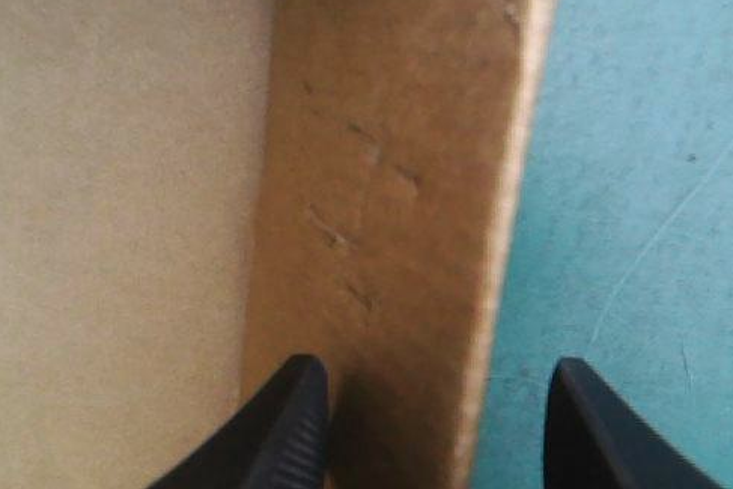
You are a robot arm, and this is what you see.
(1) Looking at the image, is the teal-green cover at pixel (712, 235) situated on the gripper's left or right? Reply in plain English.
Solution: Right, no doubt.
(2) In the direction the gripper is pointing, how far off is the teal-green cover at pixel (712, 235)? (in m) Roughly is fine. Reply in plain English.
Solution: About 0.08 m, forward only.
